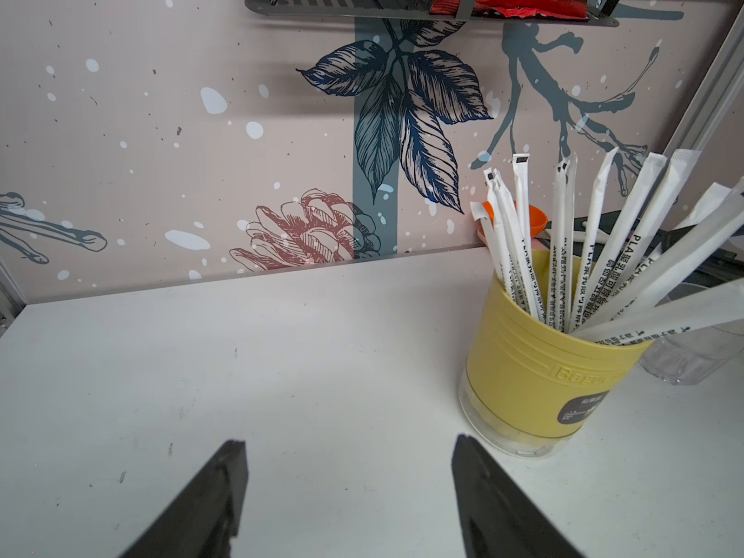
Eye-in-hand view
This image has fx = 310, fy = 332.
The approach-axis offset between the TCP and the container at <538, 381> is 115 mm.
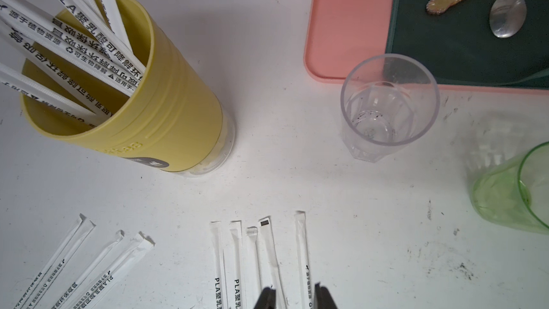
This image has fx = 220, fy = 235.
The approach-axis offset between the TCP and the metal spoon is 265 mm.
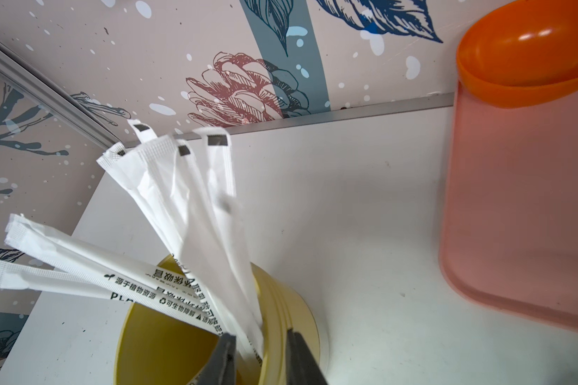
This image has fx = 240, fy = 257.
The approach-axis offset between the TCP and the storage container at <145, 347> is 49 mm.
